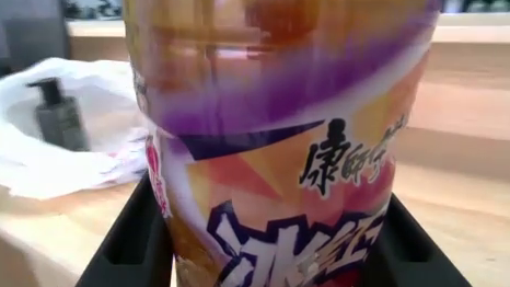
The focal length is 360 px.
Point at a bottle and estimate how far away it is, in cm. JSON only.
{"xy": [58, 116], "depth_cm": 53.5}
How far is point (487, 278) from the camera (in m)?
0.29
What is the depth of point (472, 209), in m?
0.37
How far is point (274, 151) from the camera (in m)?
0.06
